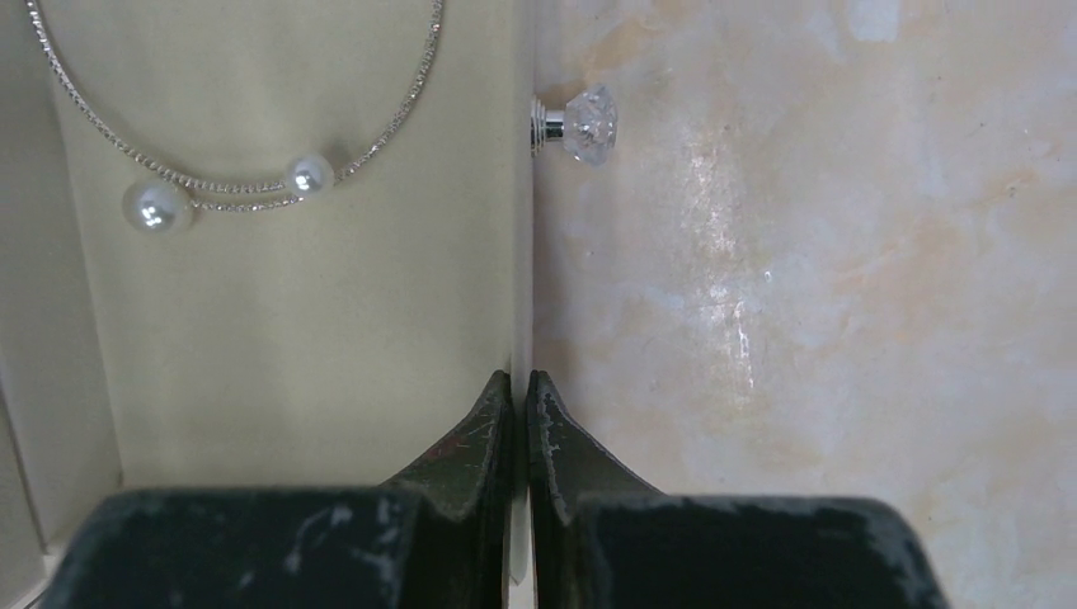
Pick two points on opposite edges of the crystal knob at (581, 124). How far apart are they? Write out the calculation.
Physical size ≈ 2.2 cm
Edges: (531, 124), (616, 124)
Apparent size = 616 - 531 = 85 px
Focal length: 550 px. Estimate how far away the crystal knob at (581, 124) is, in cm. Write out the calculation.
Depth = focal length × physical size / apparent size = 550 × 2.2 / 85 = 14.2 cm
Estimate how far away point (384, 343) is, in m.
0.160
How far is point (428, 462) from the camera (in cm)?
8.6
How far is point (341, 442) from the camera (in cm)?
17.0
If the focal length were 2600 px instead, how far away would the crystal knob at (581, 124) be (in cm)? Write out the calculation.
Depth = focal length × physical size / apparent size = 2600 × 2.2 / 85 = 67.3 cm
